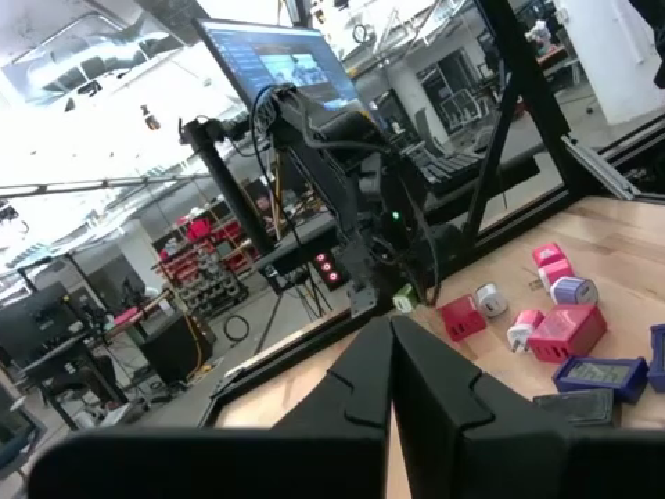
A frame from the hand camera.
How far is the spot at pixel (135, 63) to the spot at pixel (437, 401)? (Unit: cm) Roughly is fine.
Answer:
521 cm
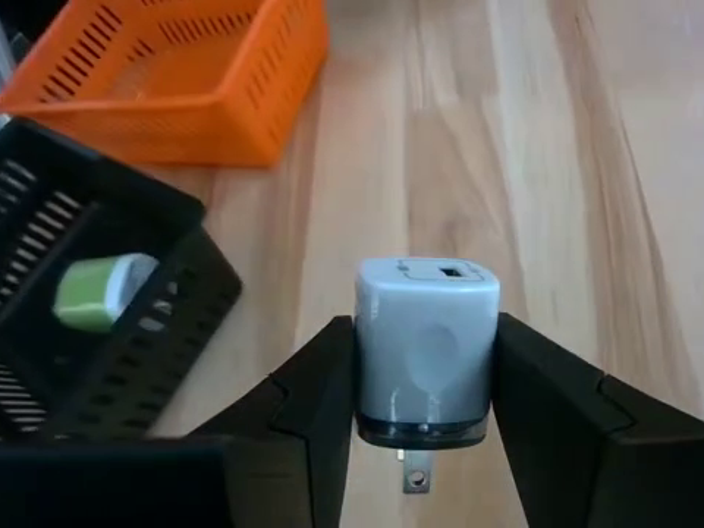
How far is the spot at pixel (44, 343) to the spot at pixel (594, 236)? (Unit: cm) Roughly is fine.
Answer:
25 cm
